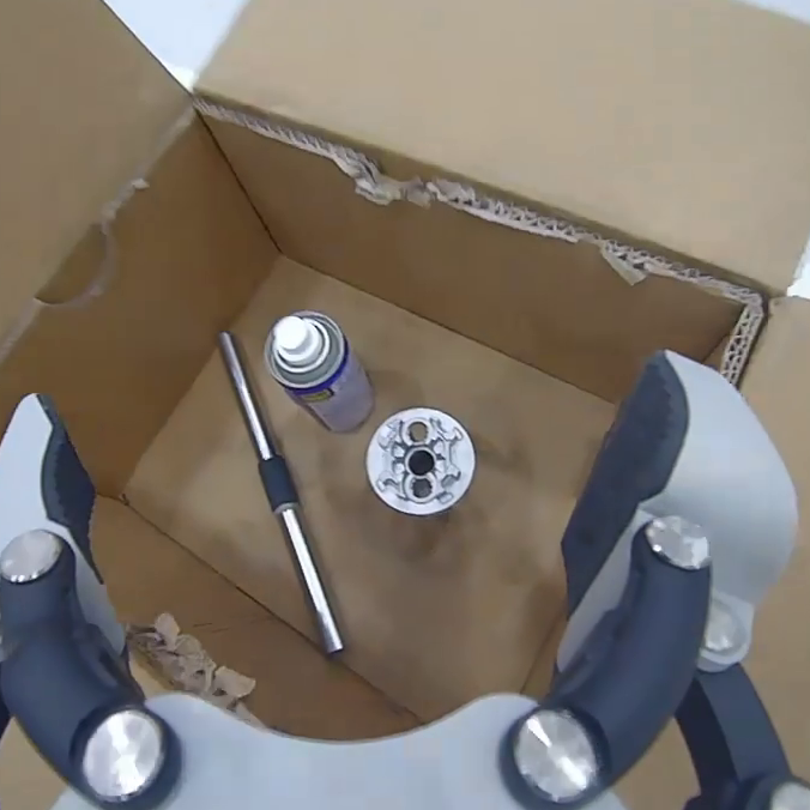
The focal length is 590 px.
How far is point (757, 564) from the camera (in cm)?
7.9
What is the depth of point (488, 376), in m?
0.384
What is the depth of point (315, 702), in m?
0.263
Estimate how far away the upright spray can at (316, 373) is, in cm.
30.3
